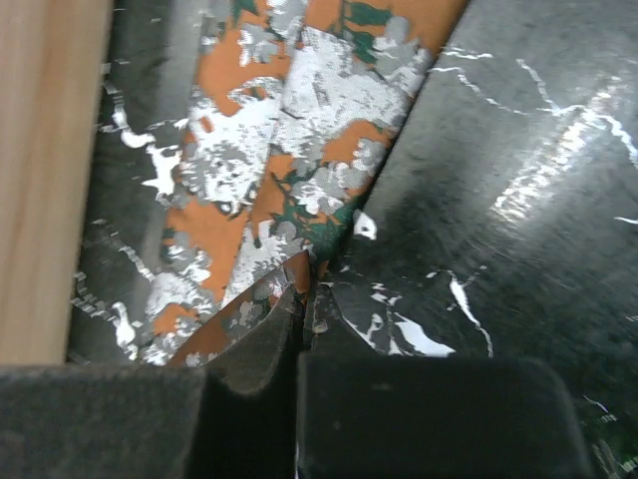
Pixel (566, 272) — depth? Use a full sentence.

The depth at pixel (566, 272) is 5.6 inches.

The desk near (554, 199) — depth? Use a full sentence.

The depth at the desk near (554, 199) is 5.4 inches.

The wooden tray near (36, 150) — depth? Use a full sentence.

The depth at the wooden tray near (36, 150) is 6.1 inches.

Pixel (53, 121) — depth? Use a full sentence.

The depth at pixel (53, 121) is 6.2 inches.

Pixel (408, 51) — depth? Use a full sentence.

The depth at pixel (408, 51) is 5.4 inches.

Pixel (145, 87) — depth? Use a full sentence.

The depth at pixel (145, 87) is 6.6 inches.

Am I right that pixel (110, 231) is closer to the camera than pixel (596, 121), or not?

Nope.

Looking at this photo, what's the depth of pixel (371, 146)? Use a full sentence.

Seen from the camera, pixel (371, 146) lies at a depth of 5.8 inches.

